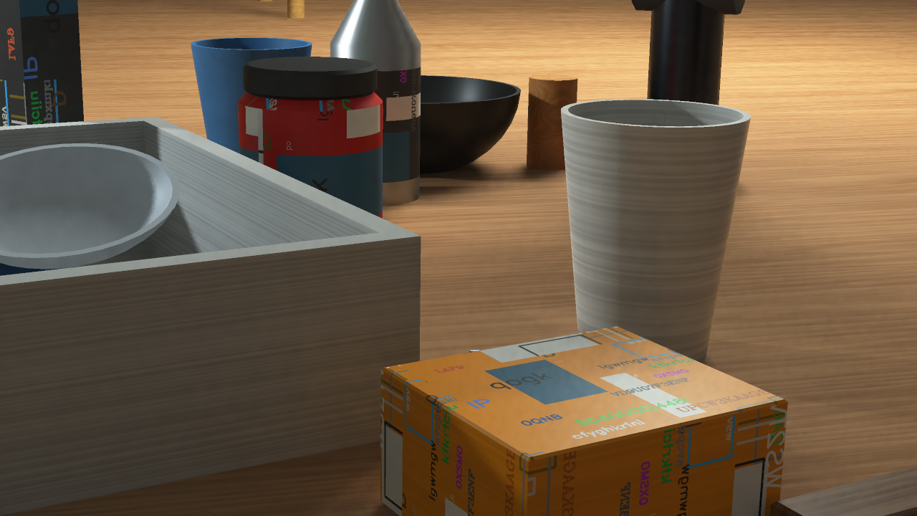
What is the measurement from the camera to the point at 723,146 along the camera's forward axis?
54.8 cm

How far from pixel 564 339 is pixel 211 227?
0.791 feet

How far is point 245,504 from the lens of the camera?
443mm

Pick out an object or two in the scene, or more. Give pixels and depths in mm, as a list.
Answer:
- bowl (79, 203): 565 mm
- cylinder (548, 119): 995 mm

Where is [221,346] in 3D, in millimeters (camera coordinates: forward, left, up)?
(457, 79, -30)

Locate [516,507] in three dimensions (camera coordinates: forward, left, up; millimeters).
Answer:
(373, -16, -68)

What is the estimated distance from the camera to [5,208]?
558 millimetres

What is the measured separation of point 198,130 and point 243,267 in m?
0.72

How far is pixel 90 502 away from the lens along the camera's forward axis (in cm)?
44.3

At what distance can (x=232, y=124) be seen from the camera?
938mm

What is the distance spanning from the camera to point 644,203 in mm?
549

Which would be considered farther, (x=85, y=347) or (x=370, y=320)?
(x=370, y=320)

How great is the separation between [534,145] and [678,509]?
62.6 centimetres

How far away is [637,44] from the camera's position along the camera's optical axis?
1.91 meters

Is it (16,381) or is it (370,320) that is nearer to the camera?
(16,381)

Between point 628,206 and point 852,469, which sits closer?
point 852,469

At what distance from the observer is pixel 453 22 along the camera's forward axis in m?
2.20
